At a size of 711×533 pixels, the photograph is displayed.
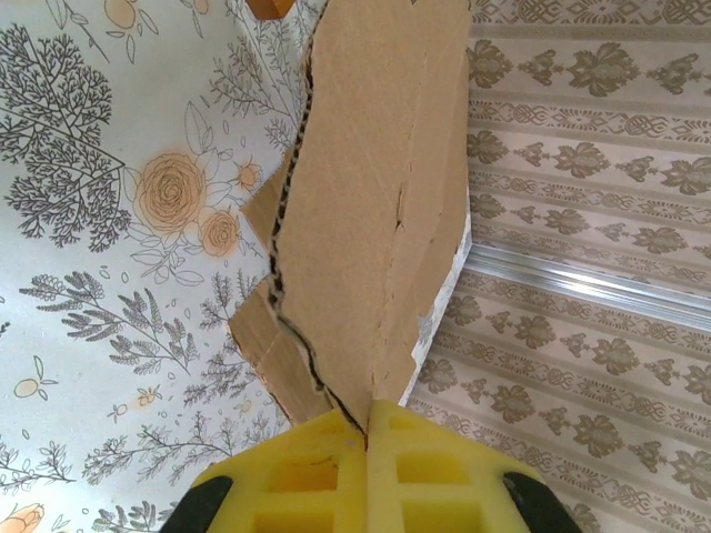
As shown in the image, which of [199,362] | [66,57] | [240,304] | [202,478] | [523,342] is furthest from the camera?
[523,342]

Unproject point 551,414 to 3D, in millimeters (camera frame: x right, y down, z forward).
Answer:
(320, 246, 715)

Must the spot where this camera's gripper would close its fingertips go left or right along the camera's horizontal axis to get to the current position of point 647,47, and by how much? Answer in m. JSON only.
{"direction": "right", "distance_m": 0.296}

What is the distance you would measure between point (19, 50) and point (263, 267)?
0.566ft

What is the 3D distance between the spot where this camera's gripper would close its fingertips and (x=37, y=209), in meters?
0.152

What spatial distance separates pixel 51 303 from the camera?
0.576ft

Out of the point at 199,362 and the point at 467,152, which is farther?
the point at 467,152

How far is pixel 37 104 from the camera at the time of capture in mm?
153

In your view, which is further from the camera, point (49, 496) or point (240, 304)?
point (240, 304)

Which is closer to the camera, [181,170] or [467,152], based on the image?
[181,170]

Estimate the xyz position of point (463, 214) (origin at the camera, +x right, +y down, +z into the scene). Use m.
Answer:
(0.174, -0.087, 0.722)

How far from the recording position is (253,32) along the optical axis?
9.11 inches

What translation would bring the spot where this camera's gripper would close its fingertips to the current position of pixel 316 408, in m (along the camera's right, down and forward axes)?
(-0.040, 0.091, 0.291)

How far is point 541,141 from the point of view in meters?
0.601

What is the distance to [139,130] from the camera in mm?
189

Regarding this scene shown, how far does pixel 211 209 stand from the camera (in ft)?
0.782

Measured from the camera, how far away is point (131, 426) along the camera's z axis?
228 millimetres

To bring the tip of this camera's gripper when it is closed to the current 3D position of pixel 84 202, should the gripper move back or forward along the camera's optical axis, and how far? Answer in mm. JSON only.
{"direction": "forward", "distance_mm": 83}

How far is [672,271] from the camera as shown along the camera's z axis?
2.305 ft

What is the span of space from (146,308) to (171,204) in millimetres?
54

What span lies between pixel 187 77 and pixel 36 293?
0.380ft

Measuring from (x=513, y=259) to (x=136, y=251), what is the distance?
0.768 metres

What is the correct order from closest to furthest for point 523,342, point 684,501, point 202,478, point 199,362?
point 202,478, point 199,362, point 684,501, point 523,342

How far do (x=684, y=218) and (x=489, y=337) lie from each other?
0.361 m

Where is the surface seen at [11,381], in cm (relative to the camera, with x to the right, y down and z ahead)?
(-13.8, 4.5, 16.9)

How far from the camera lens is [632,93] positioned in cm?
49.0

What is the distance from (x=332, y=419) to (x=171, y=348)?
0.185 meters
